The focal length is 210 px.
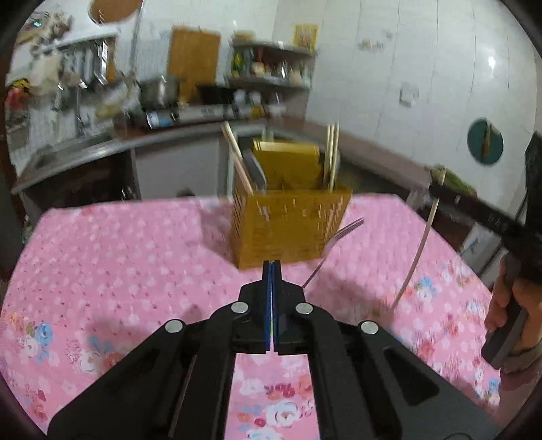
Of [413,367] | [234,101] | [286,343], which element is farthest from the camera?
[234,101]

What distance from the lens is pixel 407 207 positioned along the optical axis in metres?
0.591

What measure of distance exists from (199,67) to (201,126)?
73.2cm

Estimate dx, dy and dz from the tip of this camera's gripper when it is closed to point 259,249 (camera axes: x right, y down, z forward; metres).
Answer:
(-0.015, 0.011, 0.153)

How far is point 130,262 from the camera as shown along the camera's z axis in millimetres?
258

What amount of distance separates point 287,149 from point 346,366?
280mm

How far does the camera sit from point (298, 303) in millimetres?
88

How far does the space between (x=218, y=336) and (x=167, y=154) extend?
1.081 meters

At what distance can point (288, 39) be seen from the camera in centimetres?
146.1

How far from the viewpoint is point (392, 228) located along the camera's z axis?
0.463 m

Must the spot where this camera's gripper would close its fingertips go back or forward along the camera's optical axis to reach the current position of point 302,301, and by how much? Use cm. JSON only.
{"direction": "back", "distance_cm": 4.0}

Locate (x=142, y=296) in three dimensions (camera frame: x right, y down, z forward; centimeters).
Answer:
(-16.7, 10.5, 22.0)

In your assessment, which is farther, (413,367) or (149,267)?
(149,267)

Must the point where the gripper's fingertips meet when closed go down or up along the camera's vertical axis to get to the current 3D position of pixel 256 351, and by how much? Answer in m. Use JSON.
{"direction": "down", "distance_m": 0.018}

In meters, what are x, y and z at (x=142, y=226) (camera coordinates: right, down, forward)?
(-0.232, 0.020, 0.326)

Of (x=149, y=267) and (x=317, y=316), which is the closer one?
(x=317, y=316)

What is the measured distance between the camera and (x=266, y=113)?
1575 mm

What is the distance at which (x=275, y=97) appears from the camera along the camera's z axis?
5.525 feet

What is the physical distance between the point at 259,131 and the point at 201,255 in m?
1.194

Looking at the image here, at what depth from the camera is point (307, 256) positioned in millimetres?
325

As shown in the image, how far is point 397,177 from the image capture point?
92.7 cm

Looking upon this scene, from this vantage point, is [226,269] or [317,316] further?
[226,269]

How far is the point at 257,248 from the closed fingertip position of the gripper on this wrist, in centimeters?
15.2

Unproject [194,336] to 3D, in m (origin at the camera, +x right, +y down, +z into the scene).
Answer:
(-0.030, 0.048, 0.069)

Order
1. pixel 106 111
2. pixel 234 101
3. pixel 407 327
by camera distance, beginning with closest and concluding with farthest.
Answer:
1. pixel 407 327
2. pixel 106 111
3. pixel 234 101

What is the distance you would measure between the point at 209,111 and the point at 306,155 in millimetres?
956

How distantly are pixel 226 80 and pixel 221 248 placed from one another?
5.607 ft
